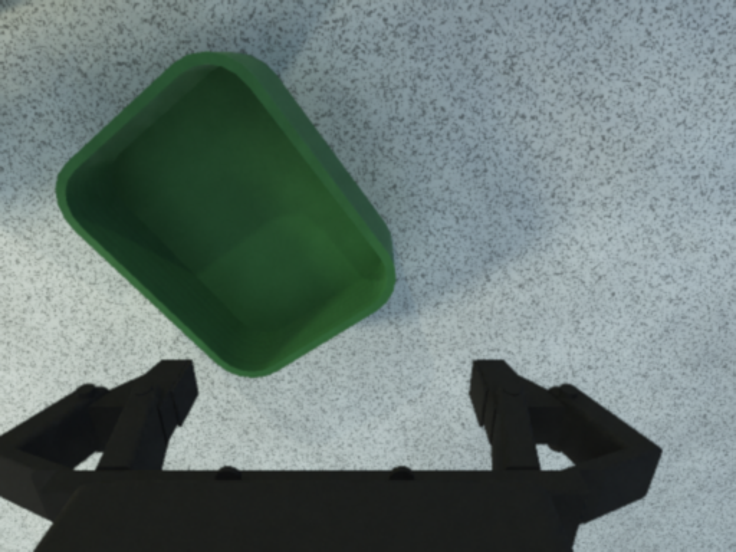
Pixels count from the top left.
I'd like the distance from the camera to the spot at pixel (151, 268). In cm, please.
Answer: Roughly 19.0 cm
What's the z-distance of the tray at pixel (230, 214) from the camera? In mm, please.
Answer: Roughly 199 mm
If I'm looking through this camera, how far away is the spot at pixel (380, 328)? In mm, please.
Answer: Roughly 229 mm
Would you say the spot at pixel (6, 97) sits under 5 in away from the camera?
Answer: Nope
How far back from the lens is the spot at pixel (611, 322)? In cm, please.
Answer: Roughly 22.6 cm
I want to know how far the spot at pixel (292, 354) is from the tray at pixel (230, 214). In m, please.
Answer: Roughly 0.069 m
